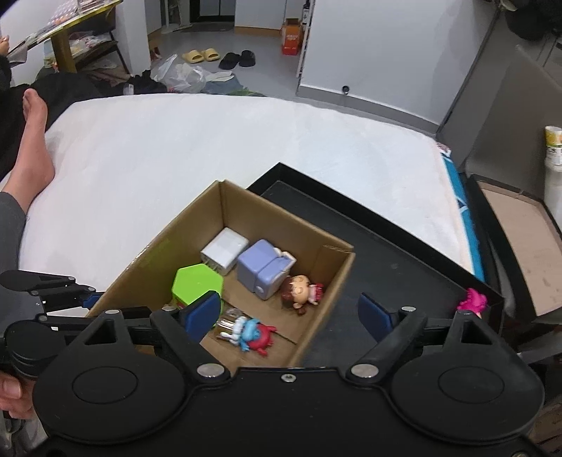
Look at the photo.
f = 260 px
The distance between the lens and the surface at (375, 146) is 18.7 in.
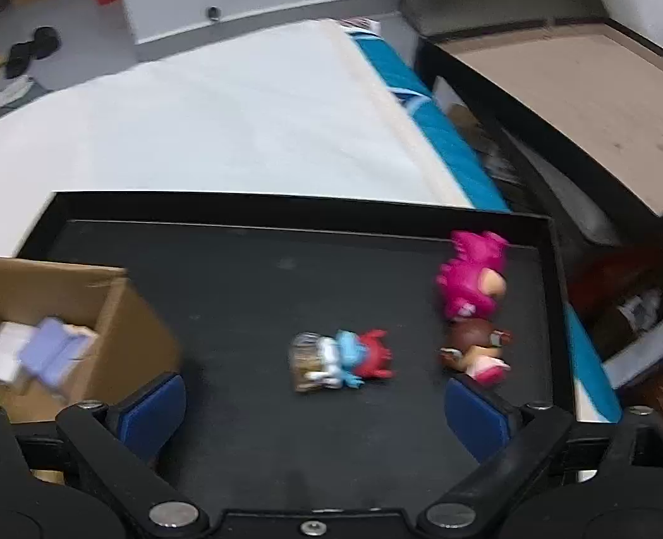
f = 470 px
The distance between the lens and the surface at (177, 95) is 18.6 in.
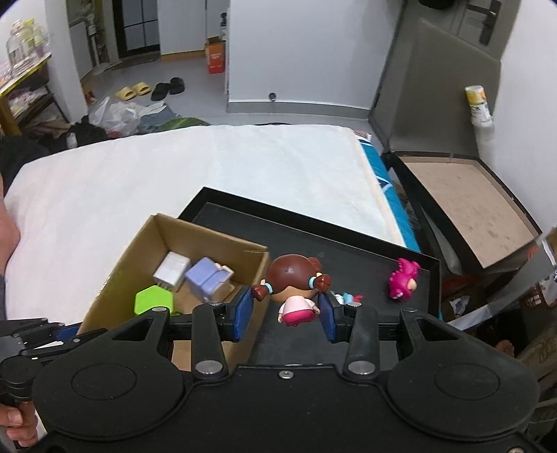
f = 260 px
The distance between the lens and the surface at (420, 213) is 20.6 in.
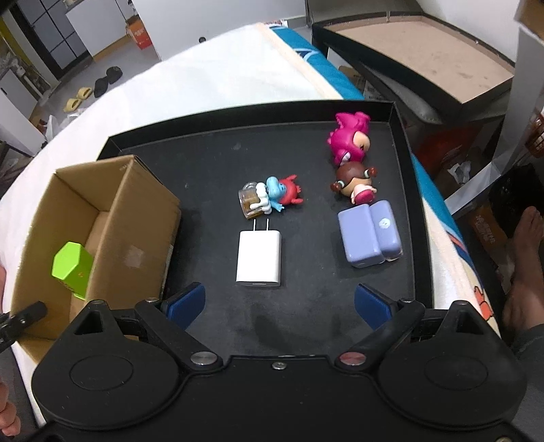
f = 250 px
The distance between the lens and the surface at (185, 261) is 9.7 in.
